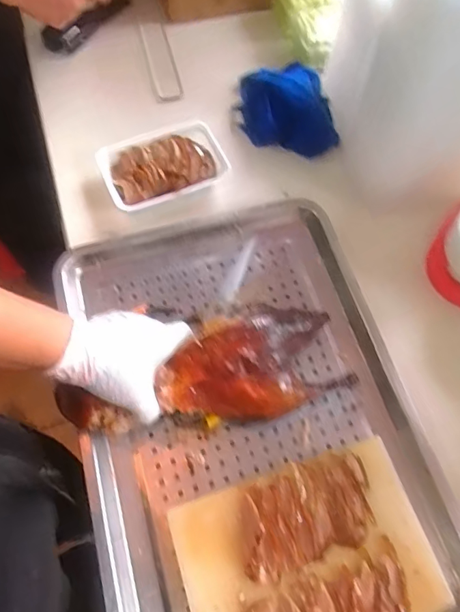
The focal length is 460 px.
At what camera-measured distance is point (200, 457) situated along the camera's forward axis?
474 mm

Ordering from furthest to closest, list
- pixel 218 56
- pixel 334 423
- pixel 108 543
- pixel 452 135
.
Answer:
pixel 218 56
pixel 452 135
pixel 334 423
pixel 108 543

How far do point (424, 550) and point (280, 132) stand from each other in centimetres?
56.0

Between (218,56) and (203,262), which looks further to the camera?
(218,56)

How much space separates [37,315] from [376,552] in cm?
36.7

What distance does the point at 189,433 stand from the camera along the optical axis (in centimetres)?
48.5

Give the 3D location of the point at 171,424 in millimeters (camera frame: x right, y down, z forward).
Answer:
(-62, 125, 487)

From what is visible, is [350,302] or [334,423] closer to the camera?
[334,423]

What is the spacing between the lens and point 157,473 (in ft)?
1.54

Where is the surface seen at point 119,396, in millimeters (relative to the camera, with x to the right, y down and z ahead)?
(-97, 79, 403)

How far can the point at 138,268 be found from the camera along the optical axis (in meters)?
0.56

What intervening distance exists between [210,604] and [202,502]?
83mm

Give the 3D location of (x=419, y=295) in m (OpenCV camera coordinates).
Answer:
(0.251, -0.014, 0.610)

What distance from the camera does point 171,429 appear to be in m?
0.49

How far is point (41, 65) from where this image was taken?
754 mm

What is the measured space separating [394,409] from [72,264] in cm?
39.9

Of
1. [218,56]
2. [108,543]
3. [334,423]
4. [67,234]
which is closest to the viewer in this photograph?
[108,543]

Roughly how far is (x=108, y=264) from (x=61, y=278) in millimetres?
58

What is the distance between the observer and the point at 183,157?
62.2 centimetres

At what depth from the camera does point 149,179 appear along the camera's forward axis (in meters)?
0.62

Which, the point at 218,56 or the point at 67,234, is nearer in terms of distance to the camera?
the point at 67,234

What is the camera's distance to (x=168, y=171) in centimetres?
62.7

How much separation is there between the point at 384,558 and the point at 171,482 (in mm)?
212
